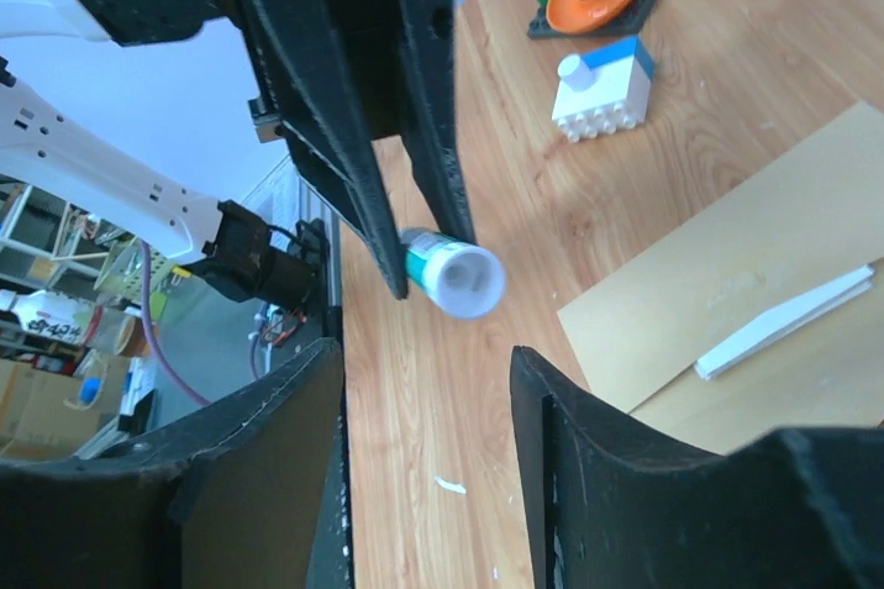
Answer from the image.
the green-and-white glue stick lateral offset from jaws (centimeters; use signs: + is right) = +0.9
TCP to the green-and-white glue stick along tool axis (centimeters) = 1.1
